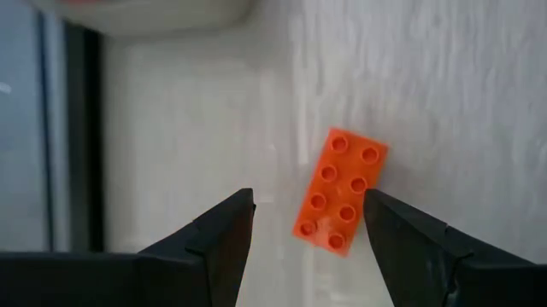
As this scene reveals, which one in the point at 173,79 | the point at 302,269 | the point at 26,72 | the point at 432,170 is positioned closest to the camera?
the point at 432,170

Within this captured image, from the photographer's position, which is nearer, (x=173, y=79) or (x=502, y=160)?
(x=502, y=160)

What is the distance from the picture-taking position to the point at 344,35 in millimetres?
168

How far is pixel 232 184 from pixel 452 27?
161 millimetres

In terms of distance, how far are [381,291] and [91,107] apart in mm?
246

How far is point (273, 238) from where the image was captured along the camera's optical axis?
18.3cm

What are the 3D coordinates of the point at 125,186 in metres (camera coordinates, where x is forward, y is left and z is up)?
(0.212, 0.116, -0.023)

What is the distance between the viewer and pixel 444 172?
0.15 m

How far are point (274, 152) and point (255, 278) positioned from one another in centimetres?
8.7

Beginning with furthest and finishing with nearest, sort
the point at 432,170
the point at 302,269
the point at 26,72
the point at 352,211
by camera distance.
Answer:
the point at 26,72
the point at 302,269
the point at 432,170
the point at 352,211

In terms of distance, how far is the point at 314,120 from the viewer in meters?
0.17

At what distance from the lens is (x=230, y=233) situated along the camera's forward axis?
0.251 feet

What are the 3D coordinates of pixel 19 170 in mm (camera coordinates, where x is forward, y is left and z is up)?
(242, 227, -13)

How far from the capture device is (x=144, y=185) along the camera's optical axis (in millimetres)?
208

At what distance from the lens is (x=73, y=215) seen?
206 mm

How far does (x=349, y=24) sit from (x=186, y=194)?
15.7 centimetres

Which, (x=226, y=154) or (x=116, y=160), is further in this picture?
(x=116, y=160)

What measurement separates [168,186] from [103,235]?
73mm

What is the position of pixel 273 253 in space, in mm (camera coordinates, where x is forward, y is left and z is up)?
(183, 1, -65)

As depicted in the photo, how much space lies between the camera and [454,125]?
153mm

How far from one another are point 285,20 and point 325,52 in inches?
1.34

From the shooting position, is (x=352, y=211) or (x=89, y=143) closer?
(x=352, y=211)

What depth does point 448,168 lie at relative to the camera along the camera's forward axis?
0.15 m
